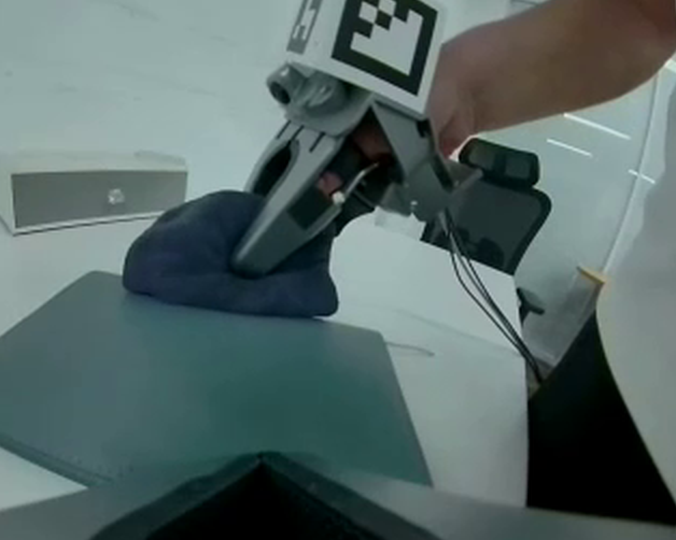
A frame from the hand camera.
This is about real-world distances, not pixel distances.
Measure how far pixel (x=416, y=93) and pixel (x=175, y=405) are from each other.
The distance separating pixel (x=416, y=93) and pixel (x=175, y=405) is roughly 19.1 cm.
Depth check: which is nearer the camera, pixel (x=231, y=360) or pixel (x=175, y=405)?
Between pixel (x=231, y=360) and pixel (x=175, y=405), the lens is nearest to pixel (x=175, y=405).
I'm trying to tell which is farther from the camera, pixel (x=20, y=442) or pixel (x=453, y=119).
Ranking pixel (x=20, y=442) and pixel (x=453, y=119) by depth, the farther comes out as pixel (x=453, y=119).
